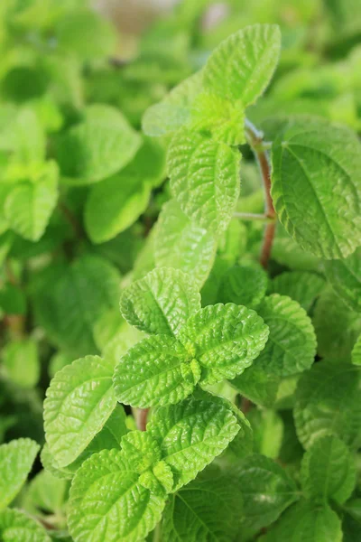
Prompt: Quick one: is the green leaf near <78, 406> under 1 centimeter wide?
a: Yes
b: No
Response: b: No

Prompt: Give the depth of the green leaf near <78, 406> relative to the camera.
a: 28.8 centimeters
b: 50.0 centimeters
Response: a: 28.8 centimeters

